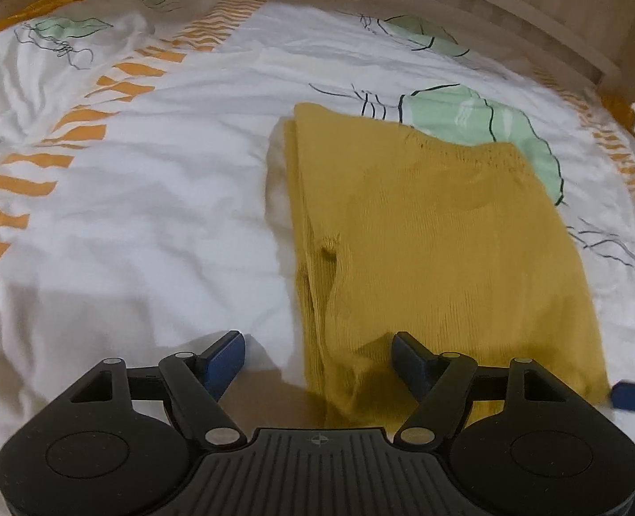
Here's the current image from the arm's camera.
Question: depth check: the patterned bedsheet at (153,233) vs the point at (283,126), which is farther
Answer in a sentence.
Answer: Between the patterned bedsheet at (153,233) and the point at (283,126), the object deeper in the scene is the point at (283,126).

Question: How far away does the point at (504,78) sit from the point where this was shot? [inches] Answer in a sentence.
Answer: The point at (504,78) is at a depth of 21 in.

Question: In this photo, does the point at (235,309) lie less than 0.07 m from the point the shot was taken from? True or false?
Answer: false

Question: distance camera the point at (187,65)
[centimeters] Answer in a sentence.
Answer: The distance from the camera to the point at (187,65) is 30 cm.

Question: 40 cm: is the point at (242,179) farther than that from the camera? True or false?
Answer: false

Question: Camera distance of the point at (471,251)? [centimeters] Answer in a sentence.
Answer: The distance between the lens and the point at (471,251) is 18 cm.

